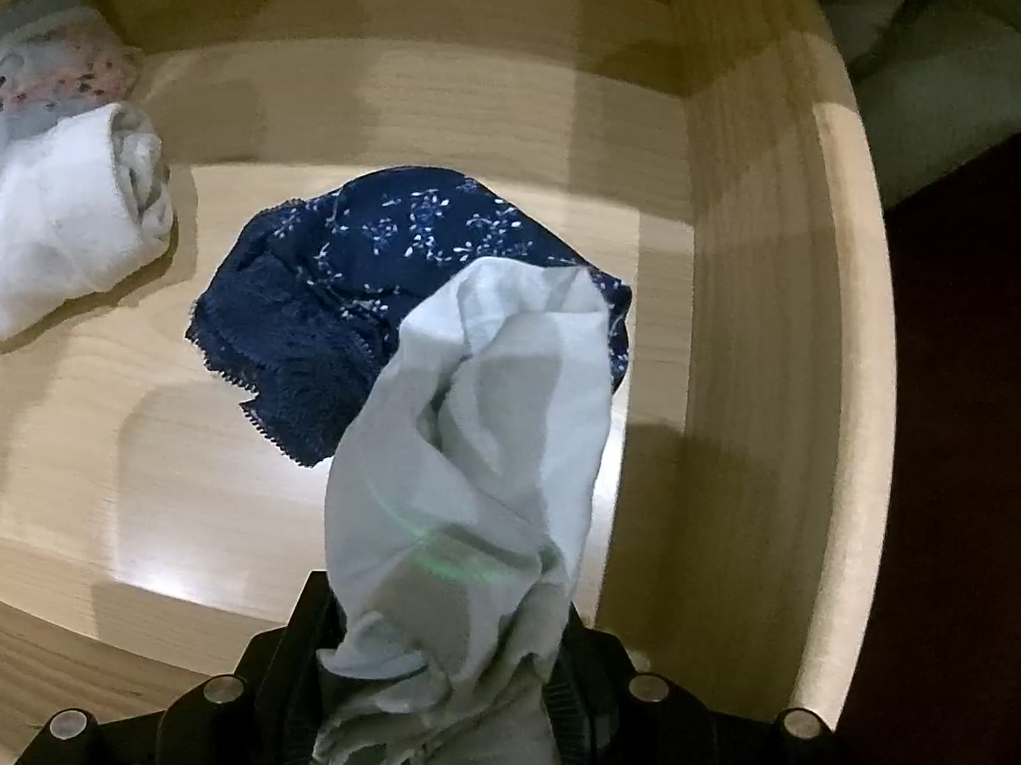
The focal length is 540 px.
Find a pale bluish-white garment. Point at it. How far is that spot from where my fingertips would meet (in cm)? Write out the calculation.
Where the fingertips would meet: at (438, 595), depth: about 12.9 cm
Pale bluish-white garment: at (458, 504), depth: about 7.8 cm
Ahead = object depth - fingertip depth = 7.8 - 12.9 = -5.1 cm
Right of the fingertips: about 0.2 cm
Down from the fingertips: about -2.8 cm
Straight-line distance = sqrt(ahead^2 + right^2 + down^2) = sqrt((-5.1)^2 + 0.2^2 + (-2.8)^2) = 5.8 cm
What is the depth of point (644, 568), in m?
0.13
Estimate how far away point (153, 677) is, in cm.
12.7
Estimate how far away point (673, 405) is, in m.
0.13
